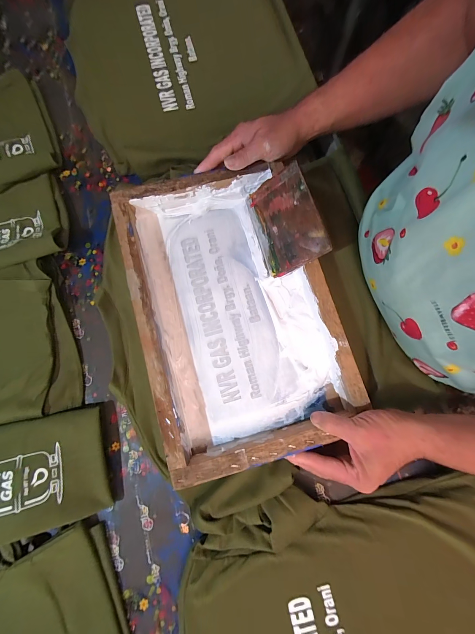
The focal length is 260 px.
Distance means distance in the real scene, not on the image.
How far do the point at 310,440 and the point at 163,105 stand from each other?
0.61 metres

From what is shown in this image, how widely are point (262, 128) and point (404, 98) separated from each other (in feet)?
0.64

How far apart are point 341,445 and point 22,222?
1.980 feet

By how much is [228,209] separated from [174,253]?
118 mm

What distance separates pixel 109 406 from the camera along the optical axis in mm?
406

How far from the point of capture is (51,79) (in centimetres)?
52.0

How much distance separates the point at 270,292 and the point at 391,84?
0.32m

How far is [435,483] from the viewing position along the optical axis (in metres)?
0.38

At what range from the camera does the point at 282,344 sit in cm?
40.5

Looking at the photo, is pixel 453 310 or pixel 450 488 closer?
pixel 453 310

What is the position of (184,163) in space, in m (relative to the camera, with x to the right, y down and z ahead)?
(-0.089, -0.261, 0.450)

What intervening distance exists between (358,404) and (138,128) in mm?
588

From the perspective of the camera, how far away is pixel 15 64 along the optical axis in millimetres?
540

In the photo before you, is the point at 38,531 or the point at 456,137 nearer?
the point at 456,137

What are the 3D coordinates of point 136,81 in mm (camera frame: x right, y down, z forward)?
(-192, -446, 501)

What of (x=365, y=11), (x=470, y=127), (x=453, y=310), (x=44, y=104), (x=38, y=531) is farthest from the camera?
(x=365, y=11)

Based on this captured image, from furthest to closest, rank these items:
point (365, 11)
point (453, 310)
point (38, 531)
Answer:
1. point (365, 11)
2. point (38, 531)
3. point (453, 310)

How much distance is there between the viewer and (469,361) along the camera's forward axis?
28.7 cm

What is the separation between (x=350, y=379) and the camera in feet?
1.18

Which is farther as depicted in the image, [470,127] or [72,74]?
[72,74]

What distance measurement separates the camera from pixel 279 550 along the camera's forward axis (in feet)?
1.15

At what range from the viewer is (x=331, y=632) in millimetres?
335

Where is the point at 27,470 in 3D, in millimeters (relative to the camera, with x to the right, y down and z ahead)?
(-280, 205, 352)
